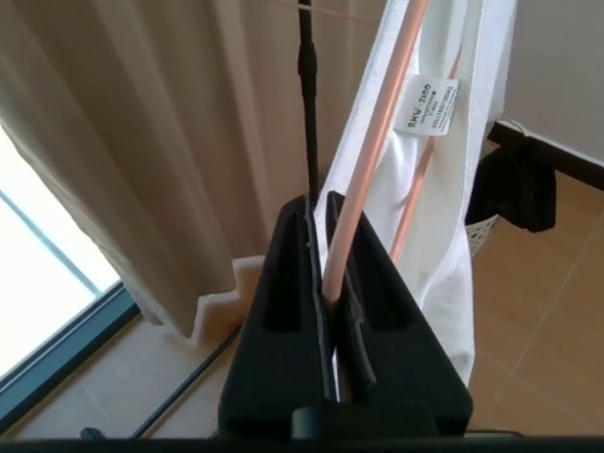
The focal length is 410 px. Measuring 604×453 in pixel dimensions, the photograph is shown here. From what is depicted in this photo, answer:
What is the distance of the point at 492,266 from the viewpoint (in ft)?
4.282

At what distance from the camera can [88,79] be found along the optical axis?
65.2 centimetres

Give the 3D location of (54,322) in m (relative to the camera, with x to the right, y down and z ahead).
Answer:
(-0.753, 0.294, 1.215)

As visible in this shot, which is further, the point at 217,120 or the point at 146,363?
the point at 146,363

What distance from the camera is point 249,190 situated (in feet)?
3.590

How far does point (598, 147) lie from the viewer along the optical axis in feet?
4.308

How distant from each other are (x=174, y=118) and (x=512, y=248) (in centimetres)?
111.4

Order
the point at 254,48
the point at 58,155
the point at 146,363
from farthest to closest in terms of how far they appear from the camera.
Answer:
1. the point at 146,363
2. the point at 254,48
3. the point at 58,155

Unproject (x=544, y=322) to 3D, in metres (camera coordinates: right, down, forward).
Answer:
(0.694, 0.277, 1.185)

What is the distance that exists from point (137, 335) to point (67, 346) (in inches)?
8.05

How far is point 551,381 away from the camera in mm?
1092

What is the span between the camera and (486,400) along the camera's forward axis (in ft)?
3.533

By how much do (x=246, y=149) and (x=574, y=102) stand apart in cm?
105.4

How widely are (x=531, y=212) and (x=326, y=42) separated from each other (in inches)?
25.95

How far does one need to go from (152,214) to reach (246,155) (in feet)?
0.847

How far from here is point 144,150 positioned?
791mm

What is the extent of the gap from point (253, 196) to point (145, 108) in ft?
1.435

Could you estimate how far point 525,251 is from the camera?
52.25 inches

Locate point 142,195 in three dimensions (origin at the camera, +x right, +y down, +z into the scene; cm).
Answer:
(-34.2, -6.6, 86.9)

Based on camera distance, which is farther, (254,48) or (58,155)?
(254,48)

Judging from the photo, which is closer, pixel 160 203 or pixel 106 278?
pixel 160 203

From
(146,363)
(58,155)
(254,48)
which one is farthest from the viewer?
(146,363)

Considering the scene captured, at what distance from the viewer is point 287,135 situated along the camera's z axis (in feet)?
3.558
